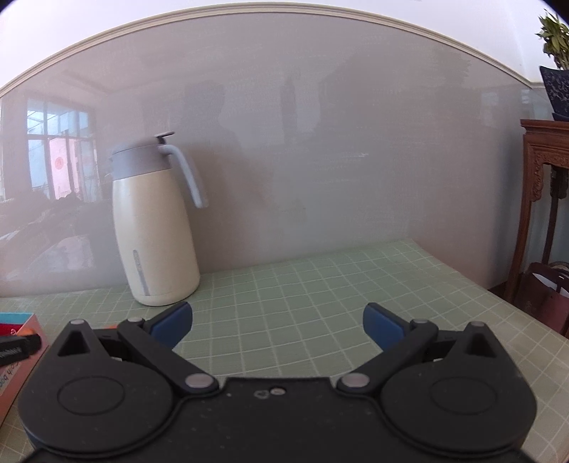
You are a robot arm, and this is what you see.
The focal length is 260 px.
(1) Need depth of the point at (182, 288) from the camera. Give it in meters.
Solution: About 0.394 meters.
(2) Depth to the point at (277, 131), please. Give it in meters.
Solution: About 0.464 meters.
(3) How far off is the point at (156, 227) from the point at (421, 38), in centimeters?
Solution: About 72.5 centimeters.
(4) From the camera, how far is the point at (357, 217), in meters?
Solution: About 0.537 meters.
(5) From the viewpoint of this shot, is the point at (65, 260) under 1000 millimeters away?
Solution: Yes.
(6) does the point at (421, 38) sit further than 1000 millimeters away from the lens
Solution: No.
